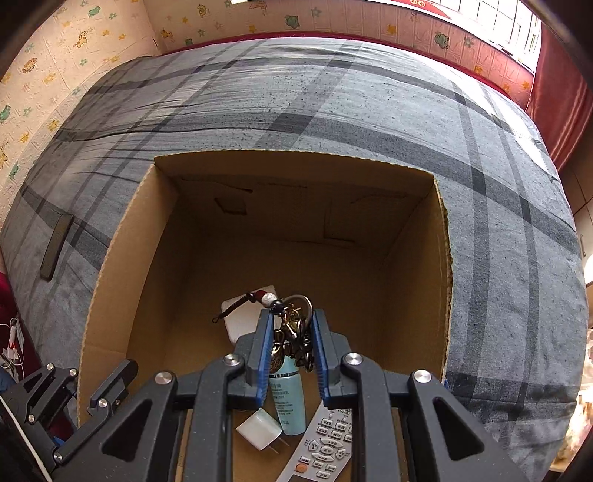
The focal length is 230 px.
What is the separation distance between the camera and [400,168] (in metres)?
0.122

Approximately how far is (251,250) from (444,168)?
0.288m

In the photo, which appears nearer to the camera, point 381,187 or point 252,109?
point 381,187

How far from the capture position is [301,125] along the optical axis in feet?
1.007

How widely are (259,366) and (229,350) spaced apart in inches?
5.42

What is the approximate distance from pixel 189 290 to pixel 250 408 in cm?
18.4

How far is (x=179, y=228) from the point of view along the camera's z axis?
0.198 metres

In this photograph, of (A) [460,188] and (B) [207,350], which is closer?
(B) [207,350]

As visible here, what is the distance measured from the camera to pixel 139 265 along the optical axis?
14.6cm

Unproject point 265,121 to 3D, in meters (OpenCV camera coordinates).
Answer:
(-0.043, -0.220, 0.321)

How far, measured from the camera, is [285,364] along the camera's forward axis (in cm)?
16.7

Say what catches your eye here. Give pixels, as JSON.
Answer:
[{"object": "ring", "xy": [292, 333]}]

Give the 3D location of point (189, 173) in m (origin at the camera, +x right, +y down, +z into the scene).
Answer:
(-0.082, -0.067, 0.161)

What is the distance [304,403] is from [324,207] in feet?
0.549

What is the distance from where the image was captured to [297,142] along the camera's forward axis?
0.956 feet

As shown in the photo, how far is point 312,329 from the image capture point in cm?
10.8

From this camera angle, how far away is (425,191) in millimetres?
129
